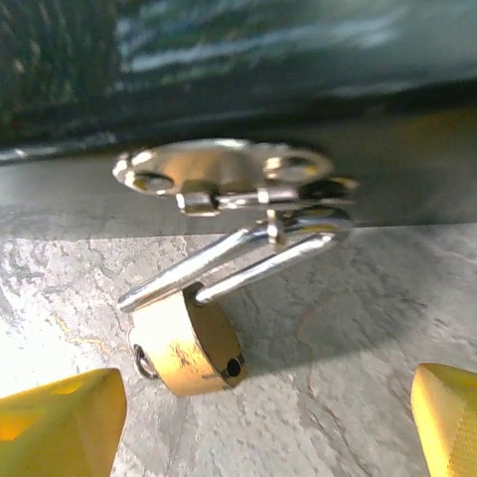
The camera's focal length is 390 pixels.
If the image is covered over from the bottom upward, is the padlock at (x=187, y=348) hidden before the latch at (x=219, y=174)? Yes.
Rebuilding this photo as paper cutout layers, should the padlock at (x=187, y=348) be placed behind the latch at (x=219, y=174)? Yes.
